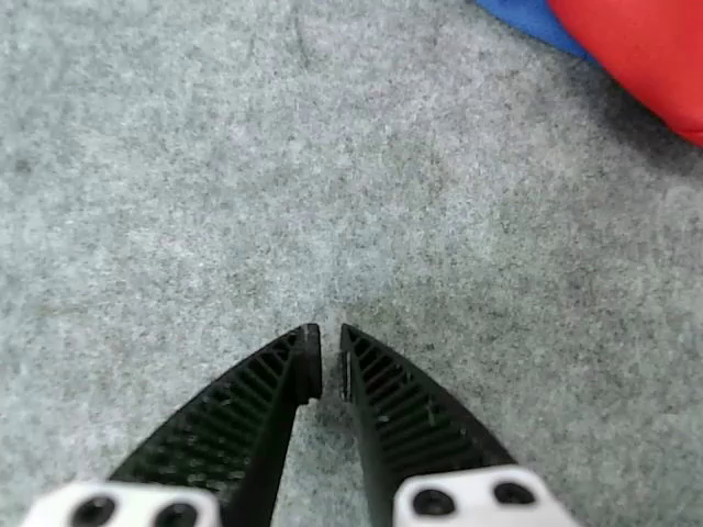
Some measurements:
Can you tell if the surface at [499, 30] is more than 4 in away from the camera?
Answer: Yep
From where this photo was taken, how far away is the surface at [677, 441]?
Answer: 6.5 in
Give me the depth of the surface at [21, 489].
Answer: 6.8 in
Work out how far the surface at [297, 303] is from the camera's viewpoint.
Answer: 6.9 in
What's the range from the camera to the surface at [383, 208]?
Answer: 7.0 in
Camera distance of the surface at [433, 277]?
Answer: 6.9 in
